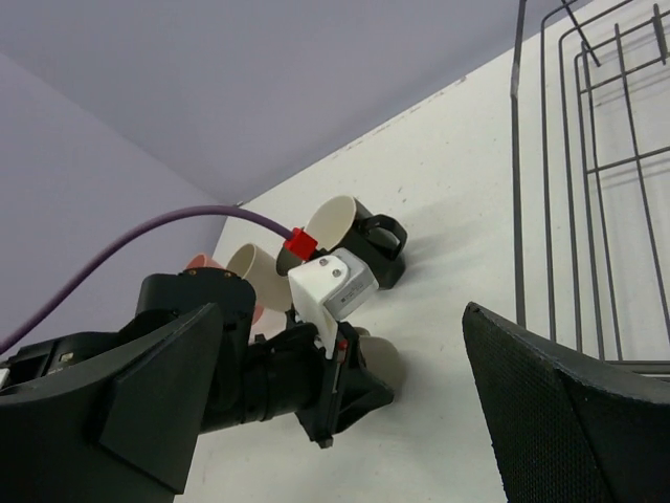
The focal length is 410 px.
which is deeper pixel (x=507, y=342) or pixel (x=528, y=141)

Pixel (x=528, y=141).

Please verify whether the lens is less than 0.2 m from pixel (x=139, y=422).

Yep.

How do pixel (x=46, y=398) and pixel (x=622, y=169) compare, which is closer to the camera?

Pixel (x=46, y=398).

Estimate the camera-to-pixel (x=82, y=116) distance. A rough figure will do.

0.86 m.

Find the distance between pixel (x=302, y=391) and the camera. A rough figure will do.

0.31 m.

